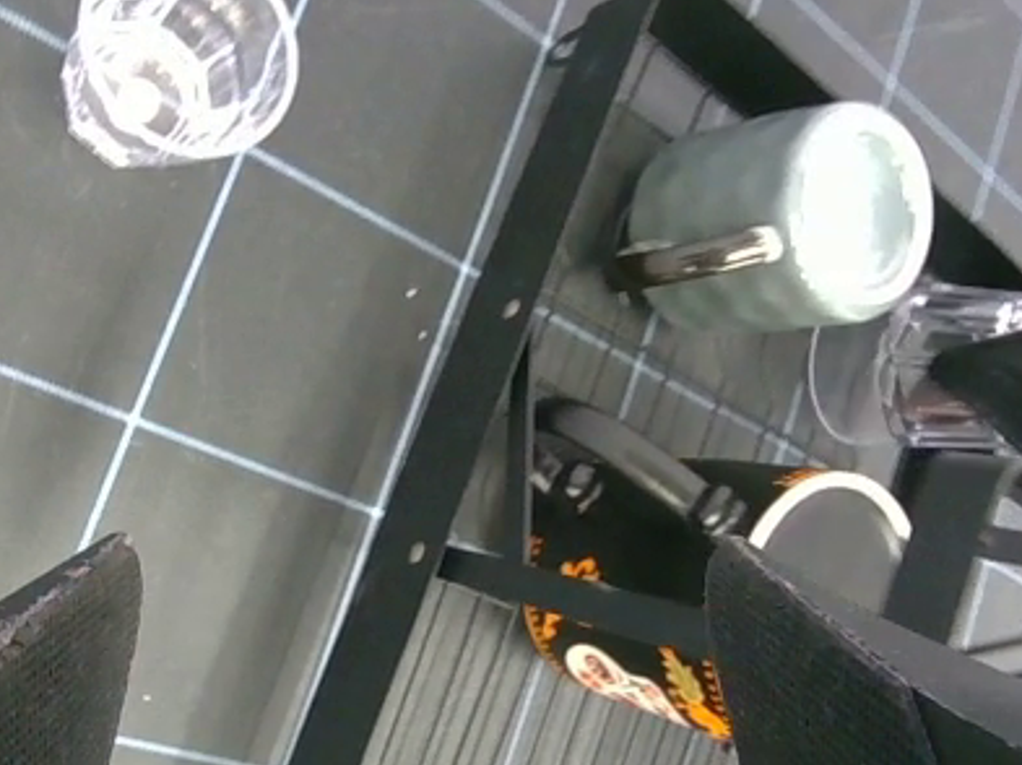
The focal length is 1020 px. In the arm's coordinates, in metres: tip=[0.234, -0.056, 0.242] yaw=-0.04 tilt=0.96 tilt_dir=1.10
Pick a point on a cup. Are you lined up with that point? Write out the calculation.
Cup: pixel (178, 71)
Where the gripper would land, going straight down: (79, 475)
Gap right in the image ≈ 0.031 m
Gap up in the image ≈ 0.139 m
Image right, in the arm's axes = (cos(yaw), sin(yaw)) = (cos(-0.04), sin(-0.04)) = (0.999, -0.040)
Image up, in the arm's axes = (-sin(yaw), cos(yaw)) = (0.040, 0.999)
Move = gap right × image right + gap up × image up = 0.031 × (0.999, -0.040) + 0.139 × (0.040, 0.999) = (0.037, 0.138) m
Target = tip + move = (0.234, -0.056) + (0.037, 0.138) = (0.271, 0.082) m
Length of the move = √(0.037² + 0.138²) = 0.143 m
Lined up (within 0.02 m)? 0.143 ≥ 0.02, so no
